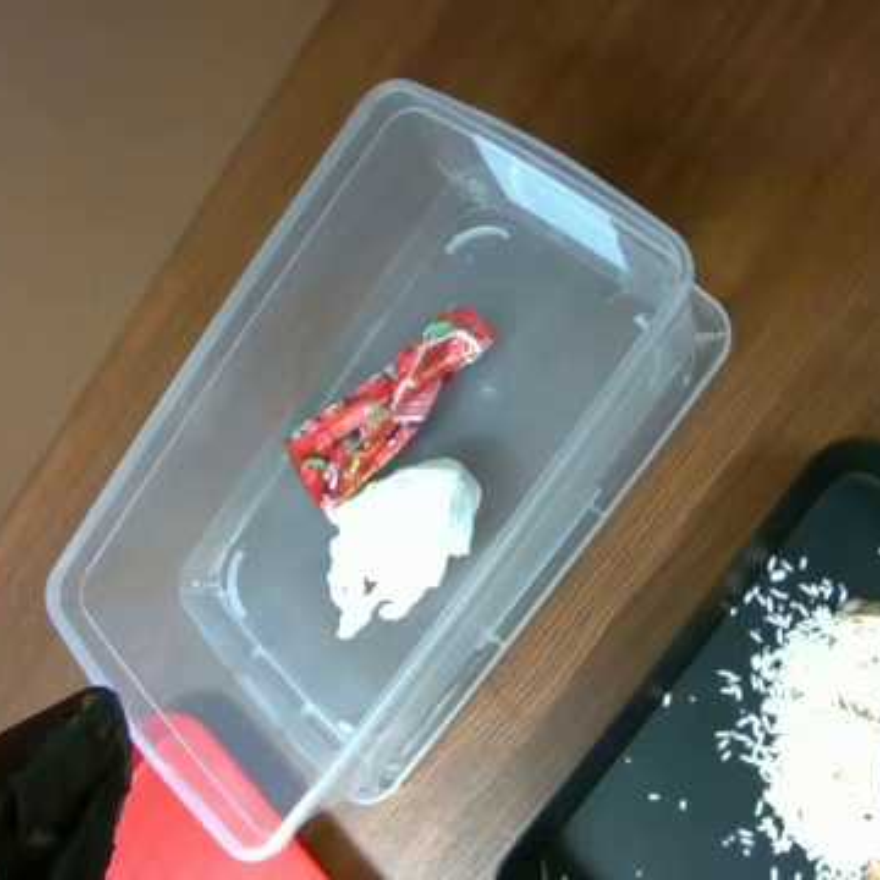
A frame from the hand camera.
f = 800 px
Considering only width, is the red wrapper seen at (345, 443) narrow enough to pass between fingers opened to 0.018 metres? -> nope
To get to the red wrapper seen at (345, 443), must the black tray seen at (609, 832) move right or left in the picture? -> left
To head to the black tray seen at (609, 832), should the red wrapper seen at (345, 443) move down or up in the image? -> down
